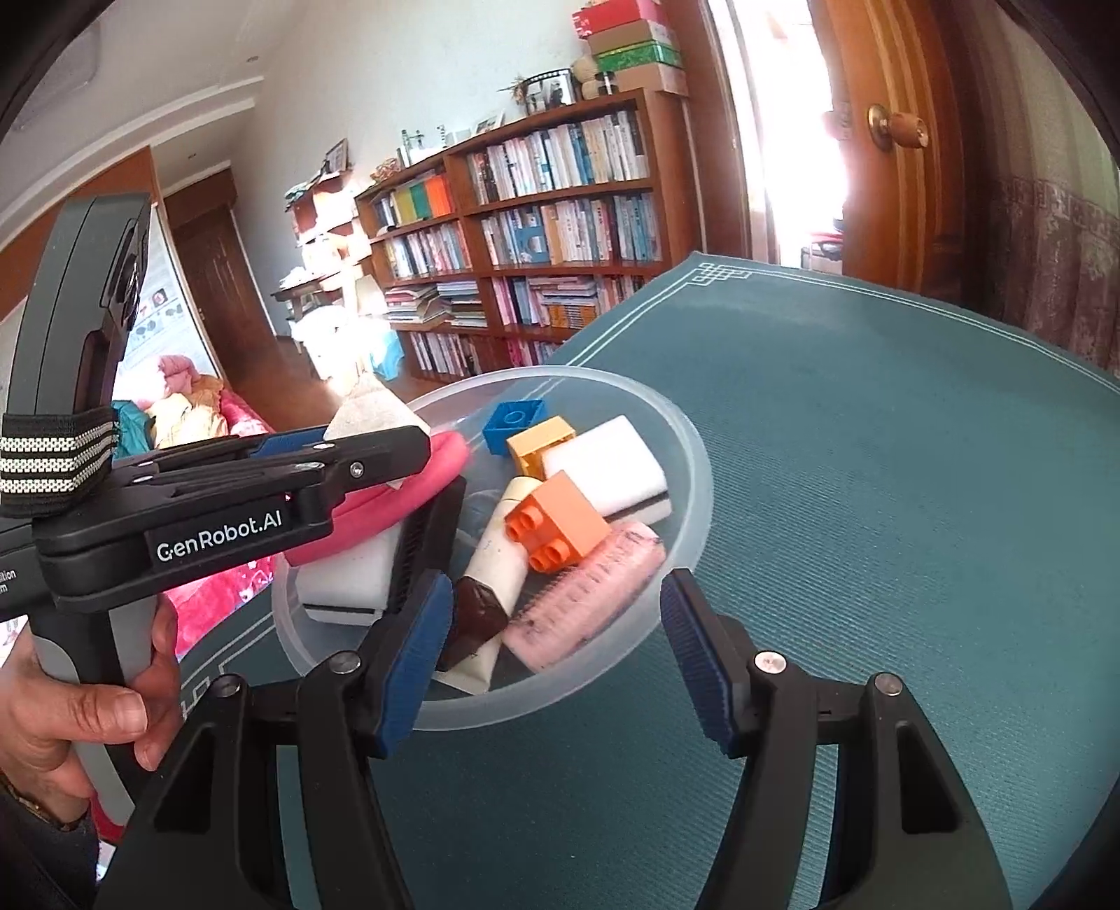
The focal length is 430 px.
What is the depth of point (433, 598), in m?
0.098
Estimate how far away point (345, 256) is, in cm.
202.0
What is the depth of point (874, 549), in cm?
13.8
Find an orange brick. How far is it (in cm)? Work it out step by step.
Position in the image: (561, 521)
Endpoints: (527, 494), (582, 560)
Apparent size = sqrt((582 - 527)^2 + (560 - 494)^2) = 86 px
True size ≈ 3.1 cm
Depth = focal length * true size / apparent size = 430 * 3.1 / 86 = 15.5 cm
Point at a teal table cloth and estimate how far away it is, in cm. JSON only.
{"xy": [876, 454], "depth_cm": 17.6}
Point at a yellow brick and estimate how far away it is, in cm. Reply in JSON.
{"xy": [540, 441], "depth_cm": 19.6}
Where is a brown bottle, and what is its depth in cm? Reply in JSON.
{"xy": [477, 617], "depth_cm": 13.7}
